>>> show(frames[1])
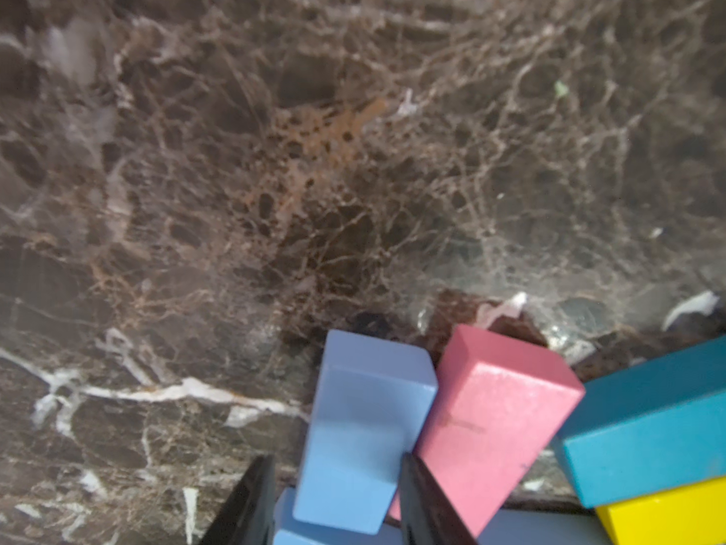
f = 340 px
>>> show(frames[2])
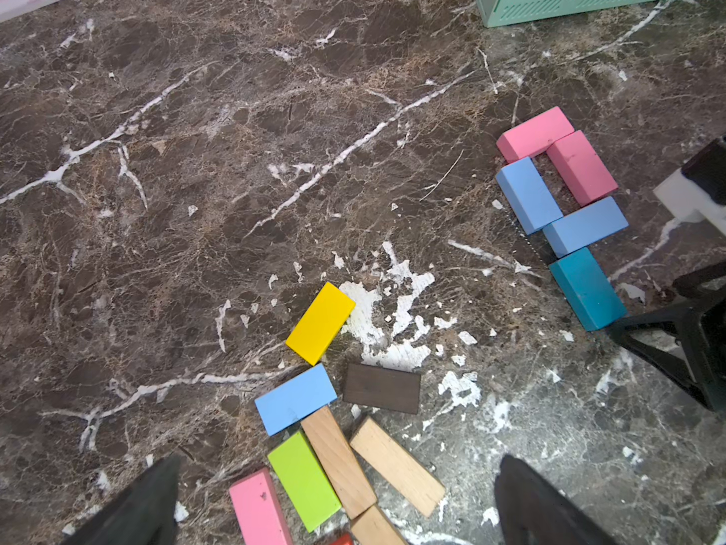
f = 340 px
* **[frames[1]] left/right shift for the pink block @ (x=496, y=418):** 4 centimeters to the right
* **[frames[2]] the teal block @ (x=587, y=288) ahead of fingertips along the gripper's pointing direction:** 19 centimeters
